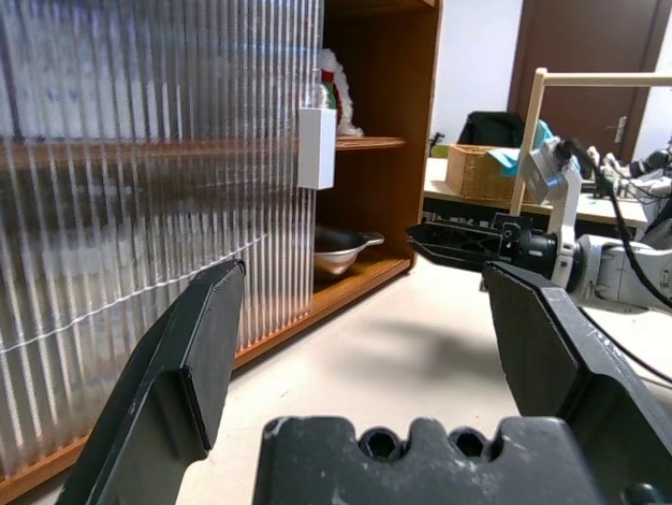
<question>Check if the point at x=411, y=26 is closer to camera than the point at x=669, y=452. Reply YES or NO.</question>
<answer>NO</answer>
